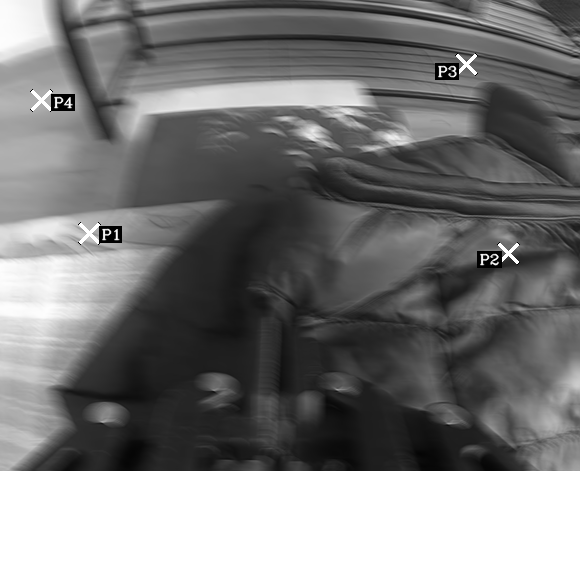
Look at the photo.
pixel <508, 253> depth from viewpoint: 5.7 inches
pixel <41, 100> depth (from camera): 28.2 inches
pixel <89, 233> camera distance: 7.2 inches
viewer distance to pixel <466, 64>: 31.9 inches
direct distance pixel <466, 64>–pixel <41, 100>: 45.5 inches
